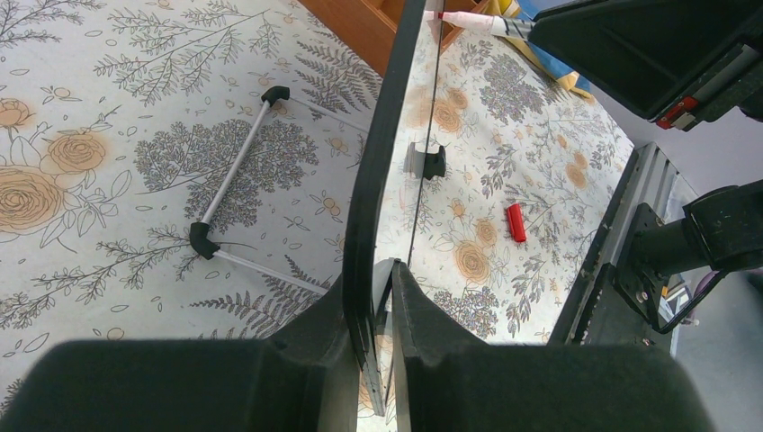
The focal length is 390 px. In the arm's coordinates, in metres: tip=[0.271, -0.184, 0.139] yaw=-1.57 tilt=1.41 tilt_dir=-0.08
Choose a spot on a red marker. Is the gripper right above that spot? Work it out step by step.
Red marker: at (512, 211)
Spot straight below the gripper: (286, 337)
Gap right in the image ≈ 0.220 m
Gap up in the image ≈ 0.154 m
Image right, in the arm's axes = (cos(yaw), sin(yaw)) = (cos(-1.57), sin(-1.57)) = (0.001, -1.000)
Image up, in the arm's axes = (-sin(yaw), cos(yaw)) = (1.000, 0.001)
Move = gap right · image right + gap up · image up = 0.220 · (0.001, -1.000) + 0.154 · (1.000, 0.001) = (0.154, -0.220) m
Target = tip + move = (0.271, -0.184) + (0.154, -0.220) = (0.425, -0.404) m
Length of the move = √(0.154² + (-0.220)²) = 0.269 m
Lined up (within 0.02 m)? 0.269 ≥ 0.02, so no
